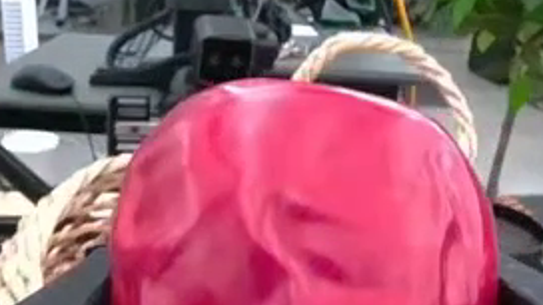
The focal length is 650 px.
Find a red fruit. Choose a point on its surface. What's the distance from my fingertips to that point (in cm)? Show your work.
Where the fingertips would meet: at (306, 272), depth ≈ 10.9 cm
Red fruit: at (306, 250), depth ≈ 8.3 cm
Ahead = object depth - fingertip depth = 8.3 - 10.9 = -2.6 cm
Right of the fingertips ≈ -0.3 cm
Down from the fingertips ≈ -0.7 cm
Total distance = sqrt(ahead^2 + right^2 + down^2) = sqrt((-2.6)^2 + (-0.3)^2 + (-0.7)^2) = 2.7 cm
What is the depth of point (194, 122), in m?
0.093
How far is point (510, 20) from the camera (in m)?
0.528
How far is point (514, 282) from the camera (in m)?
0.091
